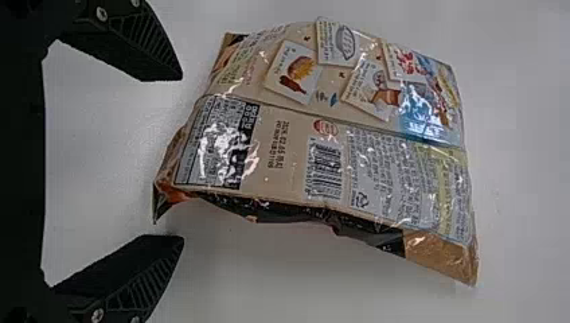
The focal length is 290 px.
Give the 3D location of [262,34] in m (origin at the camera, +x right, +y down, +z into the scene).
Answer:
(-0.019, -0.091, 0.210)

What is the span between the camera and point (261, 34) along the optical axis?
0.698 ft

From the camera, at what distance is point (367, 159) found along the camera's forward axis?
0.535 feet

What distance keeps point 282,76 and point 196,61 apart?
0.319ft

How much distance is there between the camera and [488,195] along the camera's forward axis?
21.7 cm

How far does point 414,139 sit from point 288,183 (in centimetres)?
8.8

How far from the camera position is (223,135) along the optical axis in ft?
0.513

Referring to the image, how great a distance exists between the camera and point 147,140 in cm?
19.9

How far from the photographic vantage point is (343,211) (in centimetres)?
14.3

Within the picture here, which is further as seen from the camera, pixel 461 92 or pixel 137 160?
pixel 461 92

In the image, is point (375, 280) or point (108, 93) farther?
point (108, 93)

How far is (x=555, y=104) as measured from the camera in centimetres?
27.5

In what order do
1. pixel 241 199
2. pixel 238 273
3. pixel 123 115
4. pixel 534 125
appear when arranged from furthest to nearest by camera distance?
pixel 534 125, pixel 123 115, pixel 238 273, pixel 241 199

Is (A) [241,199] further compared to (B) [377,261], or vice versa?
(B) [377,261]

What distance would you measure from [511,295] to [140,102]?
282 millimetres

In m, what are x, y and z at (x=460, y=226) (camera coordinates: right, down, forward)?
(0.095, 0.037, 0.162)

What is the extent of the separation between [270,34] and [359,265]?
16.5 centimetres

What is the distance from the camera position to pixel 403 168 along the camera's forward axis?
16.6 centimetres

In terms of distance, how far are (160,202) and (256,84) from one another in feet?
0.281

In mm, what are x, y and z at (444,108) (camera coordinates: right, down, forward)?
(104, -35, 195)

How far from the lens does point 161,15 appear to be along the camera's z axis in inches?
10.11

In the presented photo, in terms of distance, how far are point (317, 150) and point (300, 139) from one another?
0.011 meters

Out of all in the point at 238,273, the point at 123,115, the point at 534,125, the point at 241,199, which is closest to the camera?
the point at 241,199
